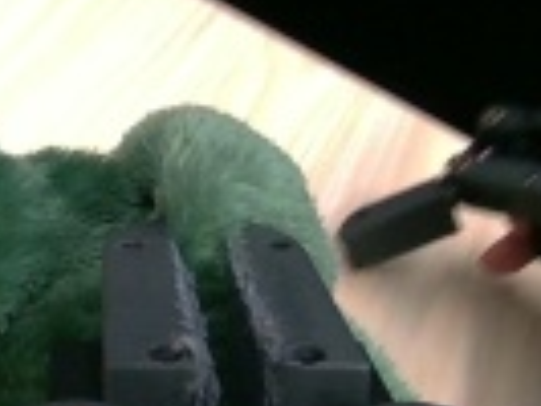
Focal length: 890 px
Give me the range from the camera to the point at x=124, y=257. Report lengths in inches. ~4.0 inches.
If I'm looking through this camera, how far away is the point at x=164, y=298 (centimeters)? ~9.1 centimeters.
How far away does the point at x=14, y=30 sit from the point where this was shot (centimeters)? ~34.6 centimeters.
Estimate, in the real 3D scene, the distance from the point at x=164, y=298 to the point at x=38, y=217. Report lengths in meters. ~0.046 meters.
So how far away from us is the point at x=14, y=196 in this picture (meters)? ~0.131 meters.
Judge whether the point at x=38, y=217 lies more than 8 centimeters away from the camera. Yes.
